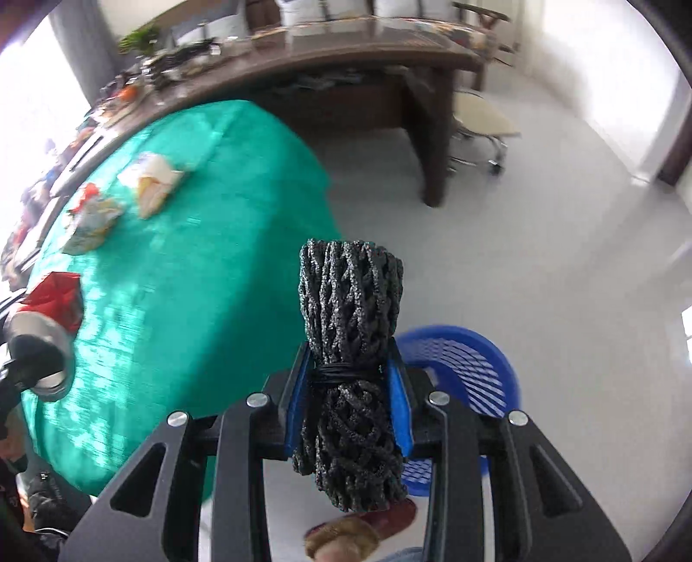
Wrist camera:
[INFO] pixel 447,216 z-depth: 748 mm
[INFO] pixel 293,299 depth: 208 mm
[INFO] nearer to lens (pixel 391,441 / pixel 257,76): pixel 391,441
